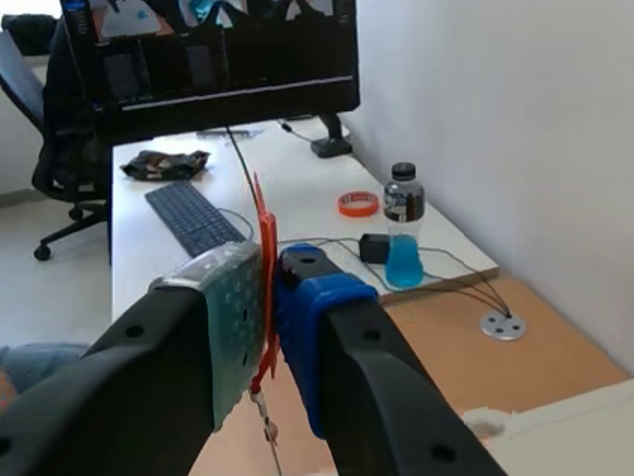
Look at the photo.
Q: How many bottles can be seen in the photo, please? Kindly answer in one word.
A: One
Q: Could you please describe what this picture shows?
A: A robotic gripper with one teal and one blue fingertip holds a thin red-orange item in front of a desk with office items on it.
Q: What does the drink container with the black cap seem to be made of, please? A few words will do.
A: Clear plastic
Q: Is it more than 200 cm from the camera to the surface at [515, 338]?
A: No
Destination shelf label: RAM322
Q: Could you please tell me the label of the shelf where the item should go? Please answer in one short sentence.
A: The item should go to the shelf labelled RAM322.
